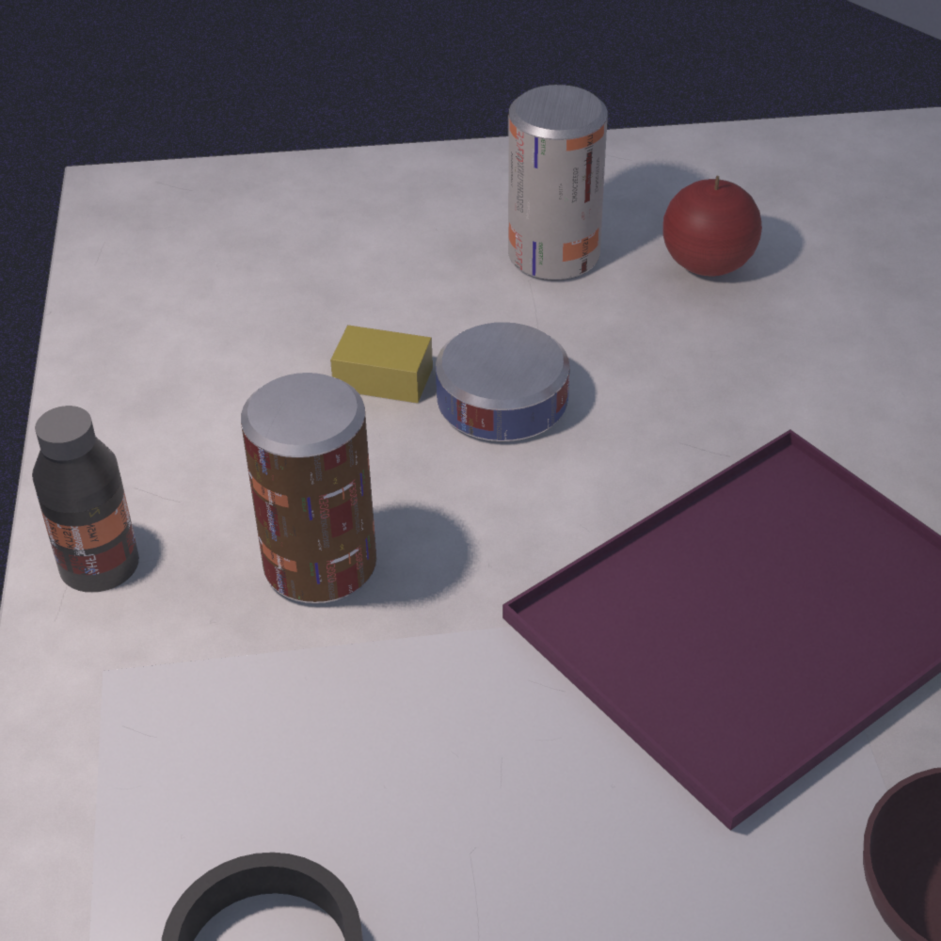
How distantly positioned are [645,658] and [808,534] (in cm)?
13.9

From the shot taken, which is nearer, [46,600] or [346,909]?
[346,909]

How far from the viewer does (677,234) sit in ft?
3.546

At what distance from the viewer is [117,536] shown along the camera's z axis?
884mm

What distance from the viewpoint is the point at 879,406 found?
1009mm

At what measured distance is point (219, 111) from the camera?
3.039 meters

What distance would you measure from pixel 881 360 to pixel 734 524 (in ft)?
0.633

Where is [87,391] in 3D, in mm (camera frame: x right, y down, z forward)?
(-251, -52, 1030)

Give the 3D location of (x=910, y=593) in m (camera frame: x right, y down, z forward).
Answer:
(0.249, 0.070, 0.889)

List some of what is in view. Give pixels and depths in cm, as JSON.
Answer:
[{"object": "can", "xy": [311, 486], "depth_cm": 82.5}, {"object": "block", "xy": [383, 362], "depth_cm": 100.6}]

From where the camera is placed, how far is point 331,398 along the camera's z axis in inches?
32.90

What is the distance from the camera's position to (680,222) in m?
1.077

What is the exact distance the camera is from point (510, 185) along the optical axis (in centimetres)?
108.0

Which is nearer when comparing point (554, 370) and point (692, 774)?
point (692, 774)

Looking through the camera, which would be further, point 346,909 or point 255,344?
point 255,344

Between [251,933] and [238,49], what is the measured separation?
2.723 m

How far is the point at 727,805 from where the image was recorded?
787 millimetres

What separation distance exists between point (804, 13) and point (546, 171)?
2461 millimetres
